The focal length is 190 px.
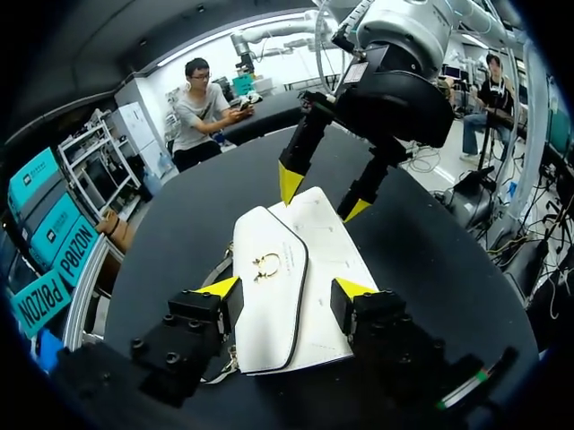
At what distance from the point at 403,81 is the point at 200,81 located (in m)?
1.54

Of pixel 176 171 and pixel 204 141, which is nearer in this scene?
pixel 204 141

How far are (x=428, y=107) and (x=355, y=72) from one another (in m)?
0.08

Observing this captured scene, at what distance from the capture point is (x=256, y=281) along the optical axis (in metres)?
0.17

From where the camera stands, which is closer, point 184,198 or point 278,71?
point 184,198

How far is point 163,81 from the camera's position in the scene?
10.514 feet

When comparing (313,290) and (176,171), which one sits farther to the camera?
(176,171)

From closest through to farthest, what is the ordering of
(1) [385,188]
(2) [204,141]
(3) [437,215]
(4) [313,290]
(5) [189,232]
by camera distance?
(4) [313,290]
(3) [437,215]
(1) [385,188]
(5) [189,232]
(2) [204,141]

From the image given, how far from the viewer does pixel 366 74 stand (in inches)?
4.46

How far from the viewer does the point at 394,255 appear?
20.3cm

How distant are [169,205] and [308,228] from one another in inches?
18.86

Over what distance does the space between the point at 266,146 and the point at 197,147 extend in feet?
3.74

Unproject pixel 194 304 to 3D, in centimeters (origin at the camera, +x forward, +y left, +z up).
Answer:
(7.1, 4.1, -4.1)

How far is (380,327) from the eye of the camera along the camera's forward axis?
61 millimetres

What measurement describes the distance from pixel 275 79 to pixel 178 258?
4758 mm

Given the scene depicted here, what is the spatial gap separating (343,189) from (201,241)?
0.899ft

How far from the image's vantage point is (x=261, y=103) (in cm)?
154.3

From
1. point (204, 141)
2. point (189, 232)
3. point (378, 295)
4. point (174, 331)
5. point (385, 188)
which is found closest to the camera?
point (174, 331)

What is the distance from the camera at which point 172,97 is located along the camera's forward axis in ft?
11.74

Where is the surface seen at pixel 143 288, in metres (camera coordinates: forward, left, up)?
(0.271, 0.281, -0.148)

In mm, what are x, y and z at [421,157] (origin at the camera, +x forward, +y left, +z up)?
(1561, -1420, 590)

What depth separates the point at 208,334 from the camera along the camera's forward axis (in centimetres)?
6.2

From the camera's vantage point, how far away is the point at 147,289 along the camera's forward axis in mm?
267
